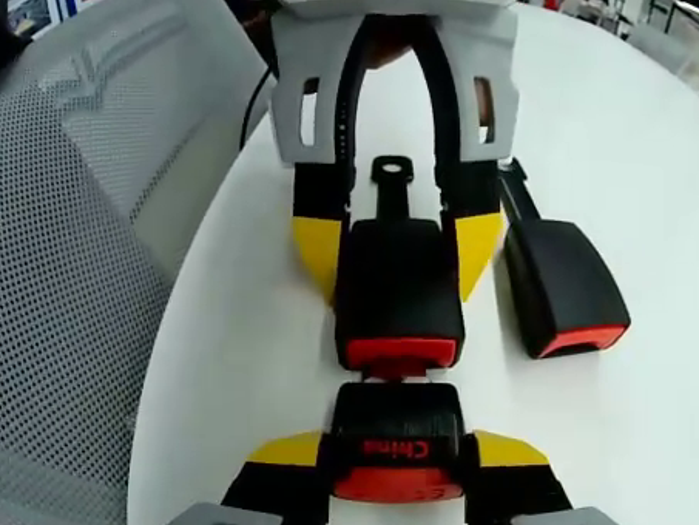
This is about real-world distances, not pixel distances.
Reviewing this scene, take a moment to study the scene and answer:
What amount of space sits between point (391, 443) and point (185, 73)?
328 mm

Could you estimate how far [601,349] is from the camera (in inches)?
5.04

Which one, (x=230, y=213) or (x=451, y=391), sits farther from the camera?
(x=230, y=213)

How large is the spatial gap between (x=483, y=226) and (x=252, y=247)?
0.133 m

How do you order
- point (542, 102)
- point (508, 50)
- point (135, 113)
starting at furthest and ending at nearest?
1. point (542, 102)
2. point (135, 113)
3. point (508, 50)

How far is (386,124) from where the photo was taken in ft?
0.879

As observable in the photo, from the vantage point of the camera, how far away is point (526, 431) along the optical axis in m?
0.117

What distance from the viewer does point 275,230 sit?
20.1cm

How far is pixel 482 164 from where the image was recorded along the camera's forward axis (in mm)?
123

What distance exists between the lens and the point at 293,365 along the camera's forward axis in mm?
149

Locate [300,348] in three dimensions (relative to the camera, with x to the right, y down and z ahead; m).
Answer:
(-0.024, 0.041, 0.154)

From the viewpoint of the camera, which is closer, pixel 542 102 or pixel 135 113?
pixel 135 113

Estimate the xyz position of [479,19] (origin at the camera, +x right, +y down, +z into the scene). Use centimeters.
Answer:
(4.6, -9.5, 9.3)

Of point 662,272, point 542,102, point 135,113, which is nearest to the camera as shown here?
point 662,272

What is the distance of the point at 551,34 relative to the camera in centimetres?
57.5

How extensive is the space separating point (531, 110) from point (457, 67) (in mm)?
252

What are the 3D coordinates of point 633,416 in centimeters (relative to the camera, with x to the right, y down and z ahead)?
(14.6, 8.0, 10.8)

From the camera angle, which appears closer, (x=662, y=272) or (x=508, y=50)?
(x=508, y=50)

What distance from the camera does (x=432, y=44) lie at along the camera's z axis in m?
0.106

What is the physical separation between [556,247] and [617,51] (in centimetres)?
106.4

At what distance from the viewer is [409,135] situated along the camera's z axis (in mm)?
256

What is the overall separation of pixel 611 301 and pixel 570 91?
376 millimetres

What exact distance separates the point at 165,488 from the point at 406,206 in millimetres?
205
